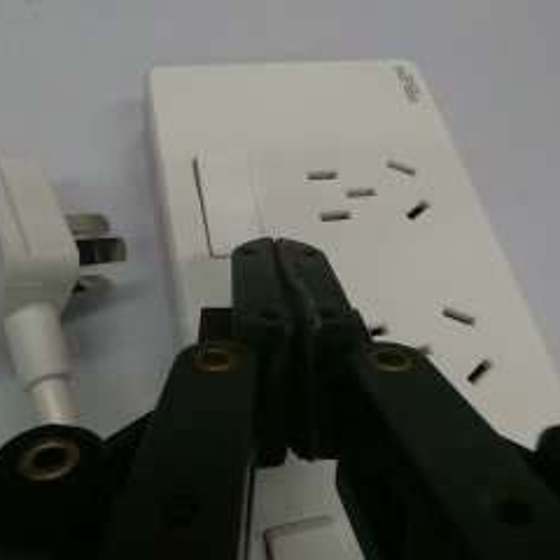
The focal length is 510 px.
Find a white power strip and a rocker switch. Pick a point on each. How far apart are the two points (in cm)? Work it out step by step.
White power strip: at (395, 234), depth ≈ 12.9 cm
Rocker switch: at (229, 204), depth ≈ 12.6 cm
Offset in the image plane ≈ 4.3 cm
Depth offset = 12.9 − 12.6 = 0.3 cm
Straight-line distance = √(offset in the image plane² + depth offset²) = √(4.3² + 0.3²) = 4.3 cm
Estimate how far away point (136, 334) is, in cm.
13.5
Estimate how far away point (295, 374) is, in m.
0.083
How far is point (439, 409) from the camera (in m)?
0.064
